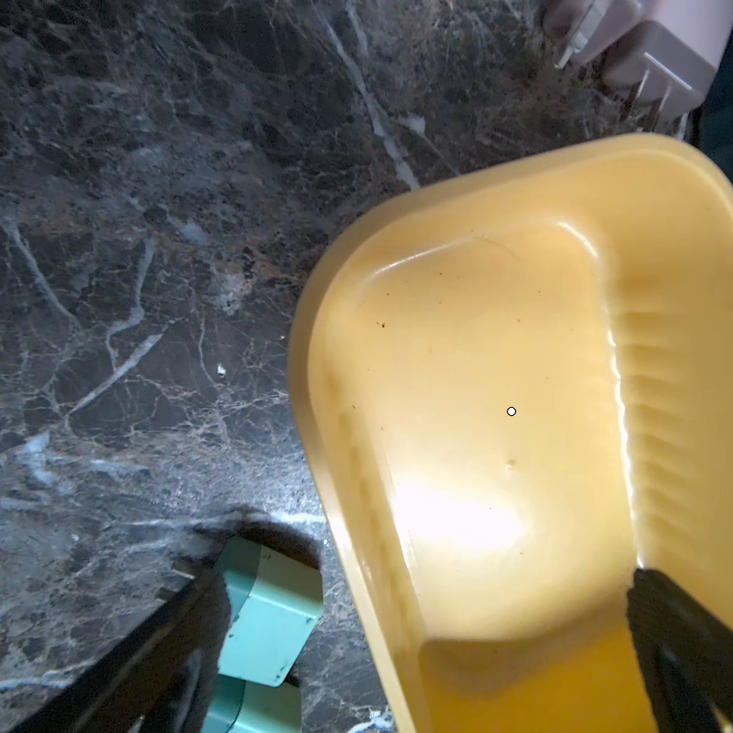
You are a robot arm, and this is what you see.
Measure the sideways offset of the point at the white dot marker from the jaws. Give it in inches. Estimate: 1.7 inches to the right.
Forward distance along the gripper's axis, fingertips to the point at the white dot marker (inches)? Approximately 4.2 inches.
